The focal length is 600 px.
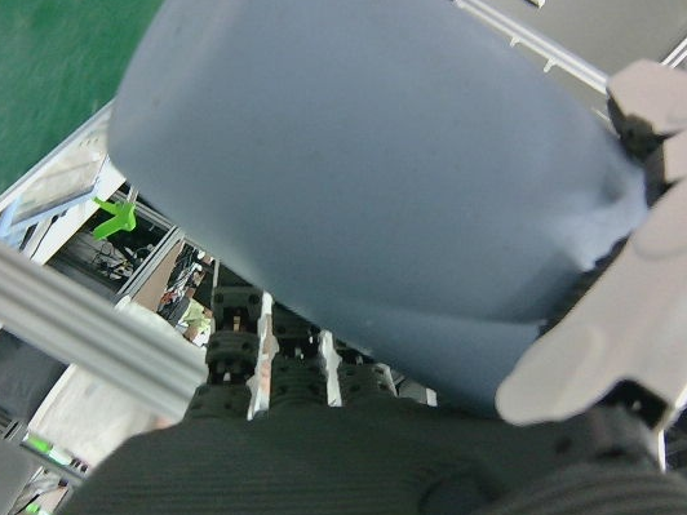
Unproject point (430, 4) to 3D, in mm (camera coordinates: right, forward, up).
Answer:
(15, 101, 43)

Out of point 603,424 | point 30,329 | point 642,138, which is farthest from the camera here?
point 30,329

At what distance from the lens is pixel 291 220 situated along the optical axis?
0.322 feet

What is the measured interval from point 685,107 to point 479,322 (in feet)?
0.152

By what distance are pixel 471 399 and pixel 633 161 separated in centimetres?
5.1

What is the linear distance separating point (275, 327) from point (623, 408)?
0.129 m

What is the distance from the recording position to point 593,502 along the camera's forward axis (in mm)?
62

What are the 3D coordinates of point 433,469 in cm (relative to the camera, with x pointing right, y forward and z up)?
(1.1, 7.8, -2.7)

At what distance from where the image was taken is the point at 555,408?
73 millimetres

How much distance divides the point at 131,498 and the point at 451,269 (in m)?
0.059

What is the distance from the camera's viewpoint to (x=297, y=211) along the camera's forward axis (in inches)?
3.84

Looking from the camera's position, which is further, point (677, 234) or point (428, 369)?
point (428, 369)

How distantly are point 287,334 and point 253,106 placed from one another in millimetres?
108

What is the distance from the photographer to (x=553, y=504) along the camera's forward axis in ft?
0.208

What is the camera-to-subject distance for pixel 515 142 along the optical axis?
0.321 ft

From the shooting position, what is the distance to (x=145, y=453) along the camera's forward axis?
0.086 metres

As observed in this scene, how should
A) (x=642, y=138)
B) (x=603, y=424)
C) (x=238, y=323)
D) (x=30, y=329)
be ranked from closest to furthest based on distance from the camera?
(x=603, y=424) < (x=642, y=138) < (x=238, y=323) < (x=30, y=329)

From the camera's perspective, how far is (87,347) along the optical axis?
0.534 metres

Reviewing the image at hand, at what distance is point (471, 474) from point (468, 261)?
0.118ft

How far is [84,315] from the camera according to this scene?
1.787ft

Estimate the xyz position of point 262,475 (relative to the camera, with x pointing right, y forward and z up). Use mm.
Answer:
(-11, 79, -29)

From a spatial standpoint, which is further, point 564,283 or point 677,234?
point 564,283
